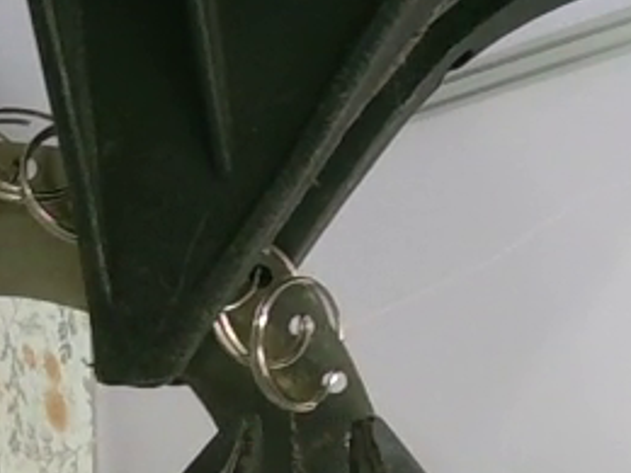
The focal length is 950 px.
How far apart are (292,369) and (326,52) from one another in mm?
51

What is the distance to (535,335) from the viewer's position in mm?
841

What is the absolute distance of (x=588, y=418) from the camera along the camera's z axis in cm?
78.7

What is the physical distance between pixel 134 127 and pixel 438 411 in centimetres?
71.7

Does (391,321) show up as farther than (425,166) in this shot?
No

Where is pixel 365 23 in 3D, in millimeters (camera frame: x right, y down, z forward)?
(7, -31, 143)

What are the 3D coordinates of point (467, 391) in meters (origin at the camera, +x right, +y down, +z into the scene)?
(0.134, 0.138, 0.831)

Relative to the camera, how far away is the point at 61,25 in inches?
5.70

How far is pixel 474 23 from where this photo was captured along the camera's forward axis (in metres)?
0.17

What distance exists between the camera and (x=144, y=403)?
930 millimetres

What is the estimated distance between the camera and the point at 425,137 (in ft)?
3.26

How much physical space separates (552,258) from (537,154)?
0.393ft

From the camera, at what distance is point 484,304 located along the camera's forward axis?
872 mm

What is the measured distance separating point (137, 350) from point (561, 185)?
2.677 ft

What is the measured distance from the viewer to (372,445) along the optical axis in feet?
0.41

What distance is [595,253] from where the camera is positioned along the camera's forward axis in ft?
2.84

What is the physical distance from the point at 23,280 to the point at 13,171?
0.070ft

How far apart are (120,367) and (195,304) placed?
1.5 centimetres

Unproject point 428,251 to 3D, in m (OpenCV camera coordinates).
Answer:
(0.109, 0.015, 0.922)

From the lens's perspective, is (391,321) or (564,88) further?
(564,88)
